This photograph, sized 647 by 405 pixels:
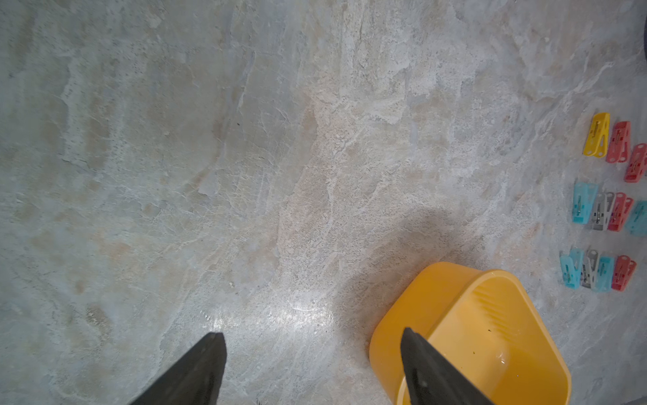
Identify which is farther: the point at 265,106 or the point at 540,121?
the point at 540,121

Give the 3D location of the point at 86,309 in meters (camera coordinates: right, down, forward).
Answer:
(-0.165, 0.067, 0.162)

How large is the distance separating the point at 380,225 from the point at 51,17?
0.277 m

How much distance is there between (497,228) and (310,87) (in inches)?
10.99

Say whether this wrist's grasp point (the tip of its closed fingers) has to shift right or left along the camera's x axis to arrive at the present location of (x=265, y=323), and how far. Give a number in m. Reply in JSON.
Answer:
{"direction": "left", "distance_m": 0.046}

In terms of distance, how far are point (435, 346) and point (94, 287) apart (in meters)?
0.334

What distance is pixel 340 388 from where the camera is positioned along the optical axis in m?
0.237

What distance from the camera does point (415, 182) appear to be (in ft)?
0.783

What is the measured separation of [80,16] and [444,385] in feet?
0.851

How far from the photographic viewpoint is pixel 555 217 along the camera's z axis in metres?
0.320

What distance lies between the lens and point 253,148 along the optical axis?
18.5 cm

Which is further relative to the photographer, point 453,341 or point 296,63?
point 453,341

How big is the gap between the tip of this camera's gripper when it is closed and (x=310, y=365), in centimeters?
15.7

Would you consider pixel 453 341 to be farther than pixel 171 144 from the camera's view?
Yes

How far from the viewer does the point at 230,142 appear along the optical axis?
17.9cm

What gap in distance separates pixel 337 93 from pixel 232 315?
20.3cm

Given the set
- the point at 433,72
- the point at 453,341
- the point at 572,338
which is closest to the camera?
the point at 433,72

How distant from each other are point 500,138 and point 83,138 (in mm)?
395

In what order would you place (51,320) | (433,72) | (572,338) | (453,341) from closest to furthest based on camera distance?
(51,320)
(433,72)
(453,341)
(572,338)

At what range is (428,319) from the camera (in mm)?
195

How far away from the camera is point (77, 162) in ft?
0.497

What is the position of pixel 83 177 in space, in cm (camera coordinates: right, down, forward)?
(-15.8, -2.1, 15.3)

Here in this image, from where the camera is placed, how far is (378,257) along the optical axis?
0.234 m

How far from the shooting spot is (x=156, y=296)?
0.175m

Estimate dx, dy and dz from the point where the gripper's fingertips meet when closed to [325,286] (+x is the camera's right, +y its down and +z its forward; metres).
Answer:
(0.009, 0.018, 0.123)

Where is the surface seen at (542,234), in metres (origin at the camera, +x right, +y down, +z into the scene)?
(0.317, 0.031, 0.315)

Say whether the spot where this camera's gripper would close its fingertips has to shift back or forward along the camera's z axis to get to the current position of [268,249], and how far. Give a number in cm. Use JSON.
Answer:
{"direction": "forward", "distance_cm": 10.2}
